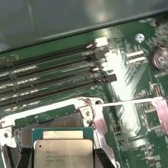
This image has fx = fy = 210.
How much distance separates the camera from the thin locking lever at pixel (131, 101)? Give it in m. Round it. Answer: The camera is 0.20 m from the thin locking lever at pixel (131, 101).
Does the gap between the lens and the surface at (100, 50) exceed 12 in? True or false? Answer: false
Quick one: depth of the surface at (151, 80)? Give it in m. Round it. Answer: Estimated at 0.20 m.
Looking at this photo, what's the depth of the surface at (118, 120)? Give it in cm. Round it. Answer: Depth: 19 cm.
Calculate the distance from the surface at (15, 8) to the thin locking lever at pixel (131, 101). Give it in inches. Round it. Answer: The distance is about 5 in.
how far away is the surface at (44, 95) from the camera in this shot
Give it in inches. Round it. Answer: It's roughly 7 in from the lens.
